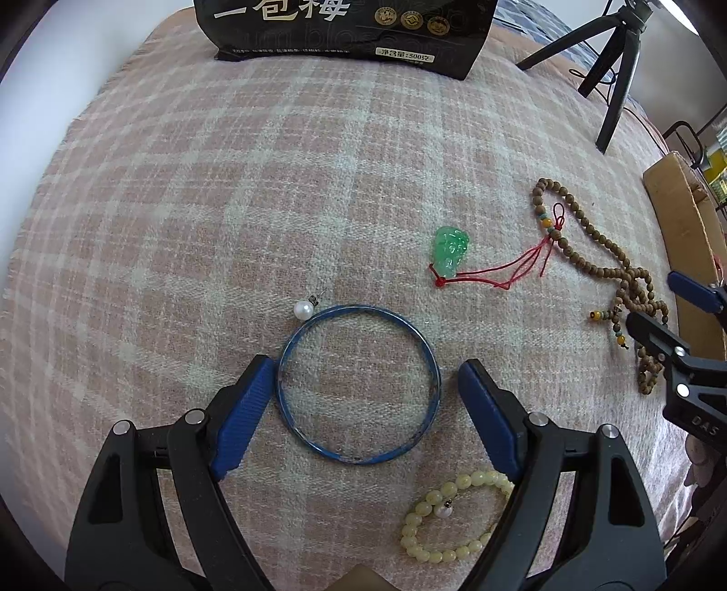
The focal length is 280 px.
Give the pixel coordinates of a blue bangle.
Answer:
(359, 384)

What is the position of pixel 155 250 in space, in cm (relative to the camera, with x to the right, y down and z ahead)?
(-11.0, -1.9, 11.7)

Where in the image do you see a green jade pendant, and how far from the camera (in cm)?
(451, 249), 12.9 cm

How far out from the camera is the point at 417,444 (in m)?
0.107

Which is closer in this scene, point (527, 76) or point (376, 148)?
point (376, 148)

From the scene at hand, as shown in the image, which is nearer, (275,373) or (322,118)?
(275,373)

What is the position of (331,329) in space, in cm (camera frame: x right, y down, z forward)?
(-1.4, 1.8, 11.6)

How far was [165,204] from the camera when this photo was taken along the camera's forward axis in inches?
4.87

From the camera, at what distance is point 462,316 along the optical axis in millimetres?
122

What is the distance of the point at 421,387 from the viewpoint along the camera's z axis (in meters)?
0.113

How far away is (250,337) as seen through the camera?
112mm

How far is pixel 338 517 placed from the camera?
0.095 metres

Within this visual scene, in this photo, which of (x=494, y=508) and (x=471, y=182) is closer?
(x=494, y=508)

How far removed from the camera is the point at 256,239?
0.123m

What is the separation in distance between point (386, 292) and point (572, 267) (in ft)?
0.383

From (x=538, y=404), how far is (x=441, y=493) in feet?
0.212

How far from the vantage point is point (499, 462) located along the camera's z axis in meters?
0.066

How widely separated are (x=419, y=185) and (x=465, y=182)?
2.9 cm

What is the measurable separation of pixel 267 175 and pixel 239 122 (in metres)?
0.055

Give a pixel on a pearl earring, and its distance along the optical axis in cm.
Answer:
[303, 310], 11.5 cm

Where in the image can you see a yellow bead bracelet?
(448, 518)
